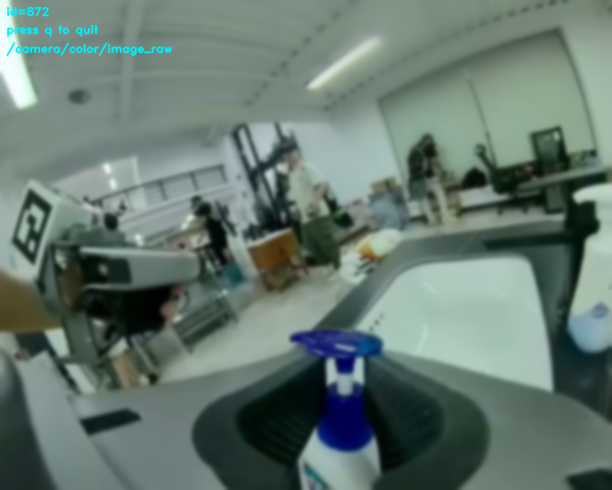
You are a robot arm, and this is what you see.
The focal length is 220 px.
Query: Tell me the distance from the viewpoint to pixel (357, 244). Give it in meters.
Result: I'd say 2.23 m.
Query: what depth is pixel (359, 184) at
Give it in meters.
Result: Pixel (359, 184) sits about 4.71 m away.
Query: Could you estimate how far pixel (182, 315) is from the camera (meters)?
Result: Estimated at 2.37 m.
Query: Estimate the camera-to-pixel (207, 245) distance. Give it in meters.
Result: It's about 4.11 m away.
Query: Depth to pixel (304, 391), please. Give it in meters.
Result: Maybe 0.09 m.
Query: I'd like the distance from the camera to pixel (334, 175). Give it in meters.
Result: About 5.08 m from the camera.
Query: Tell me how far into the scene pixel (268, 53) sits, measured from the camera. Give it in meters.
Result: Depth: 2.23 m.
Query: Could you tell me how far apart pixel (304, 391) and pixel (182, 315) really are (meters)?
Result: That's roughly 2.80 m.
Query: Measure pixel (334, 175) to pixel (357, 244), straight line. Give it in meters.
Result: Somewhere around 3.31 m.
